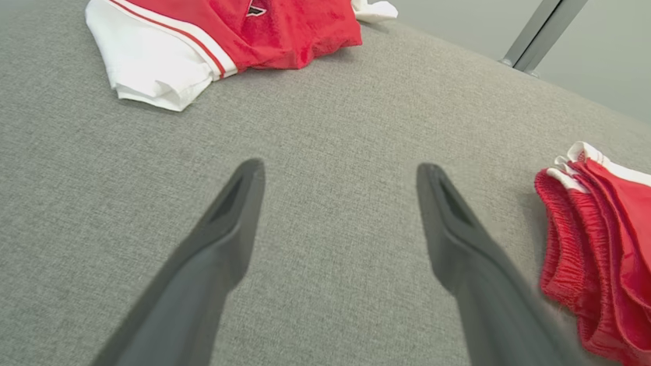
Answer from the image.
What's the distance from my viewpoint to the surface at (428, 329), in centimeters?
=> 21.8 centimeters
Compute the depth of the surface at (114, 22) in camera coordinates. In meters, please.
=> 0.288 meters
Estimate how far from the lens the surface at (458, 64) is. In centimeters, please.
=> 42.1 centimeters
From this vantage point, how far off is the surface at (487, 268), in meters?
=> 0.072 meters
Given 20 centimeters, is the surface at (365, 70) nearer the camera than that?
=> no
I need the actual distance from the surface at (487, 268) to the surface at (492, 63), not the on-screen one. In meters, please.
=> 0.468 meters
